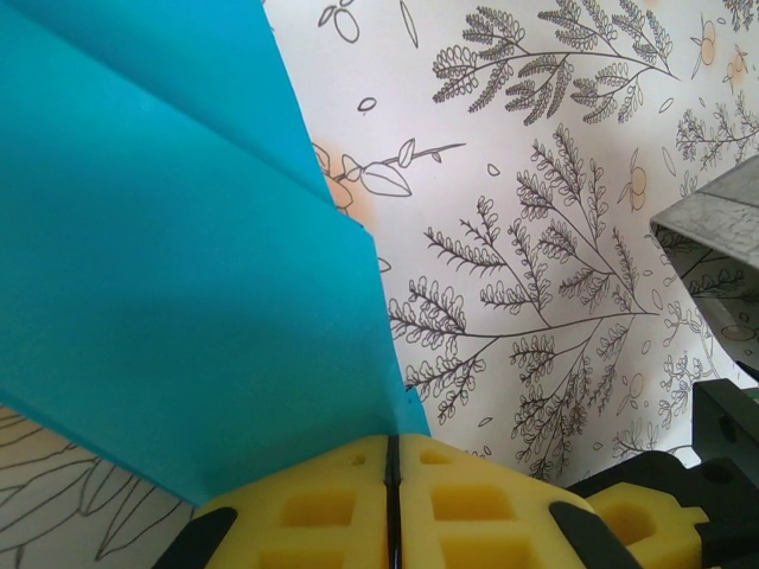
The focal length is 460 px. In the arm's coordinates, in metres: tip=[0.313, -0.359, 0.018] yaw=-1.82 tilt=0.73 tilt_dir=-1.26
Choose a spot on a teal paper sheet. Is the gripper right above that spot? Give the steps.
Teal paper sheet: pixel (196, 331)
Spot straight below the gripper: (390, 453)
Error right in the image ≈ -0.037 m
Error up in the image ≈ 0.030 m
Image right, in the arm's axes = (cos(yaw), sin(yaw)) = (cos(-1.82), sin(-1.82)) = (-0.247, -0.969)
Image up, in the arm's axes = (-sin(yaw), cos(yaw)) = (0.969, -0.247)
Move = error right × image right + error up × image up = -0.037 × (-0.247, -0.969) + 0.030 × (0.969, -0.247) = (0.038, 0.028) m
New position = tip + move = (0.313, -0.359) + (0.038, 0.028) = (0.351, -0.331) m
Length of the move = √(0.038² + 0.028²) = 0.047 m
Lined up (within 0.02 m)? 0.047 ≥ 0.02, so no
